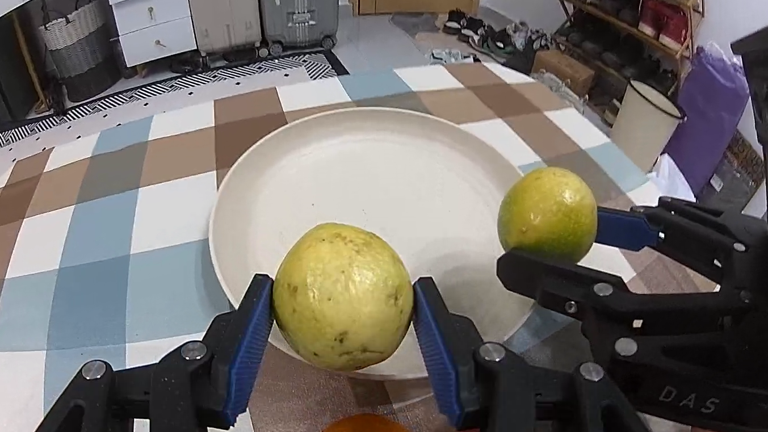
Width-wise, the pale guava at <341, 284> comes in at 45 millimeters.
